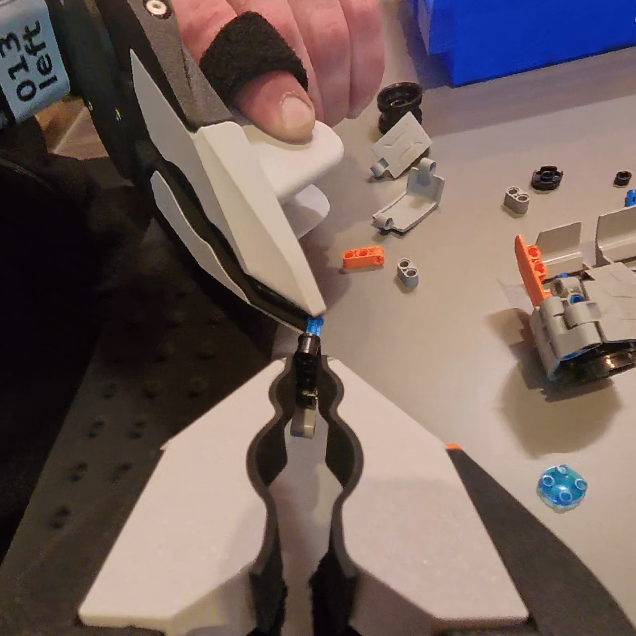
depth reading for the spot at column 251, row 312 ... 23.9 cm
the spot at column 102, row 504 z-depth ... 7.5 cm
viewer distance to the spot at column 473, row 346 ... 22.2 cm
